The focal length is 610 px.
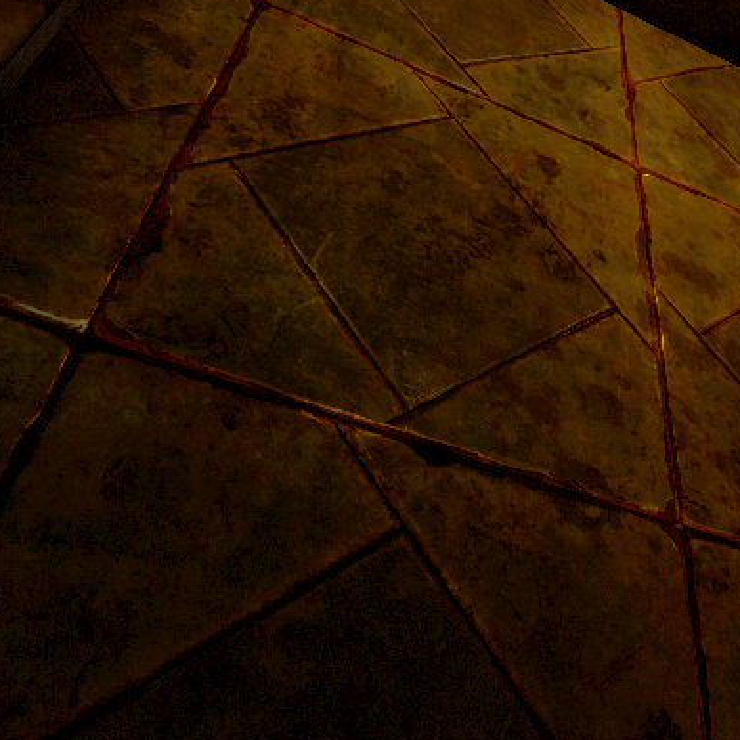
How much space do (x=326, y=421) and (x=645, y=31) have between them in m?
2.14

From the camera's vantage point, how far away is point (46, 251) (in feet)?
3.35

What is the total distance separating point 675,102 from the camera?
2.09 m

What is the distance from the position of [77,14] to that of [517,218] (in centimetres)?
109

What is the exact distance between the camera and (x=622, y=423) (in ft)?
4.20

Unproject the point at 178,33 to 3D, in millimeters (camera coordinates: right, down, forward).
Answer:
(-444, -780, 1405)

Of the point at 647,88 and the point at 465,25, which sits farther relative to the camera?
the point at 647,88

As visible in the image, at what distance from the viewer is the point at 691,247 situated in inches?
66.5

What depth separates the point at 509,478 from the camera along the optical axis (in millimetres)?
1117

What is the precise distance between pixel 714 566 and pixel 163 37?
1608 millimetres

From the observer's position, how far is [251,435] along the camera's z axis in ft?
3.24

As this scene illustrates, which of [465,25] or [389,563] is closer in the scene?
[389,563]

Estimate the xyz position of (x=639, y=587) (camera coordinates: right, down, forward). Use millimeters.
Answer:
(477, 387, 1099)

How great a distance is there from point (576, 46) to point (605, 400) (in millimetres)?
1377

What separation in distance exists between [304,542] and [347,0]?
1.52 m

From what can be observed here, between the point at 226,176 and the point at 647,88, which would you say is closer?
the point at 226,176

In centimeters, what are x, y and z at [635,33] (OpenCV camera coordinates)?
(97, -123, 226)

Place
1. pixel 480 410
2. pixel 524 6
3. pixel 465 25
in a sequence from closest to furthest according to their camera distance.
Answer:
pixel 480 410, pixel 465 25, pixel 524 6

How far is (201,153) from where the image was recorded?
1248 mm

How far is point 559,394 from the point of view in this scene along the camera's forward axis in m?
1.26

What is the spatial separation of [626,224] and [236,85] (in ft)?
3.44

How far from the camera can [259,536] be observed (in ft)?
2.99

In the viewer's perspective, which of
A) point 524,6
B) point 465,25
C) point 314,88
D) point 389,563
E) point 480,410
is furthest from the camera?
point 524,6
